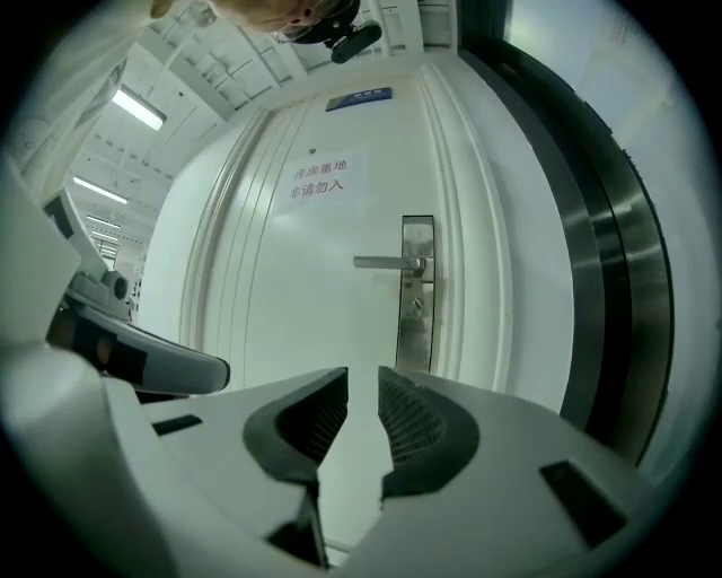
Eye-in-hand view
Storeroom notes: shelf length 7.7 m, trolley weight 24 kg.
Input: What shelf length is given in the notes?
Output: 7.7 m
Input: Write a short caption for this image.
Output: A robotic gripper faces a closed white door with a metal lever handle.
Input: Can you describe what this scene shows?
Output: A gripper with two dark, textured fingertips is in front of a closed white door that has a metal lever handle and a paper sign with Chinese writing. Part of a person wearing dark headgear is visible at the top, and a bright room with ceiling lights stretches away on the left. Dark metallic framing runs along the right side.
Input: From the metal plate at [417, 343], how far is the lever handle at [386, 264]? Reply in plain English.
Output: Looks like 16.6 centimeters.
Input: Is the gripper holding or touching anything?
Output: No, its jaws are open and empty.
